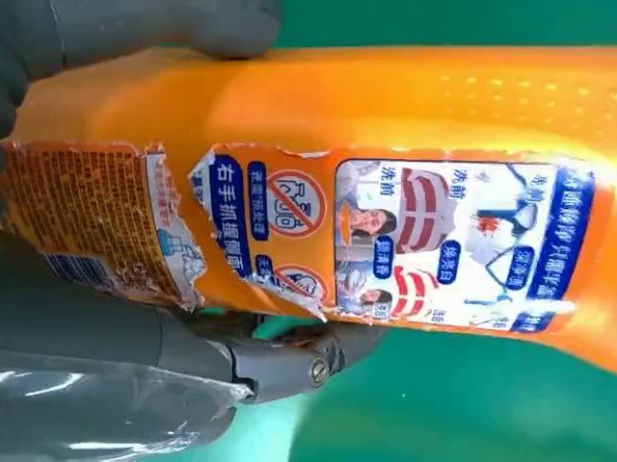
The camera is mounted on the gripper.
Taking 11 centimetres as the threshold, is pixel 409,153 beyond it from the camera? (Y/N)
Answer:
N
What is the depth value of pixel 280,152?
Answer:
8.7 centimetres
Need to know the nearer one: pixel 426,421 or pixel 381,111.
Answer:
Pixel 381,111
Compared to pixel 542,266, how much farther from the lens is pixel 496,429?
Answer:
12.3 centimetres
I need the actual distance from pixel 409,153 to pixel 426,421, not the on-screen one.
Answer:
18.5 centimetres
